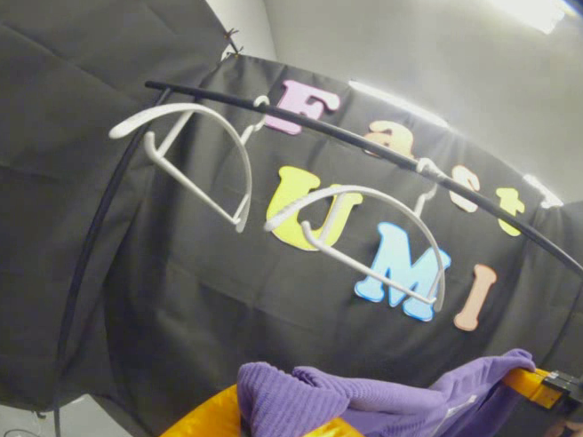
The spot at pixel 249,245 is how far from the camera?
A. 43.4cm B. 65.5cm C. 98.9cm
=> C.
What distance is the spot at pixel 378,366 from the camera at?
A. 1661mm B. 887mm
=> B.
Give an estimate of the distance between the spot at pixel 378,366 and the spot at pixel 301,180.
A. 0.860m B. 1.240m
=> A.
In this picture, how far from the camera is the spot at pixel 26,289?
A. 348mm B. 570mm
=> B.
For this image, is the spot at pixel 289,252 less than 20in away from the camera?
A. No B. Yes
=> A.
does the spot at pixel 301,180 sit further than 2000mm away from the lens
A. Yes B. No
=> B.
